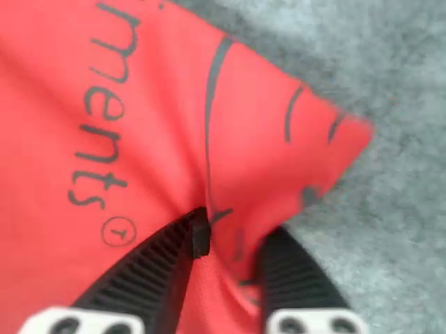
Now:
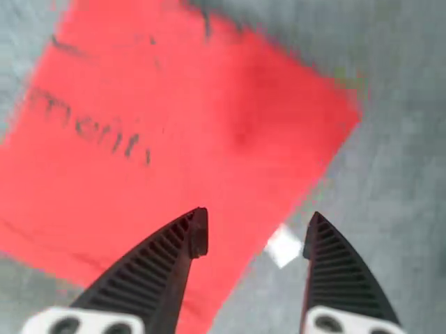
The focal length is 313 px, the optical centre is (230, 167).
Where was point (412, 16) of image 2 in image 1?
out of view
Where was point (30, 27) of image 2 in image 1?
out of view
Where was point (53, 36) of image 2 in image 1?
out of view
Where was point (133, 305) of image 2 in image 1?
on the gripper
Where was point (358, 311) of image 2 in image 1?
on the gripper
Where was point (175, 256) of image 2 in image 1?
on the gripper
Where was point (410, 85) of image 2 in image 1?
out of view
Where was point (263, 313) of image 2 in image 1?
out of view
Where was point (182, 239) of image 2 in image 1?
on the gripper
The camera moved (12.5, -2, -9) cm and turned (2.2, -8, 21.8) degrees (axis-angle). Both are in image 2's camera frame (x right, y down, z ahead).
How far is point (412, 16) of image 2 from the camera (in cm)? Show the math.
Same point in image 1: out of view, so can't triangulate
Depth: about 15.6 cm
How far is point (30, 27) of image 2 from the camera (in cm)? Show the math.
Same point in image 1: out of view, so can't triangulate
Depth: about 17.1 cm
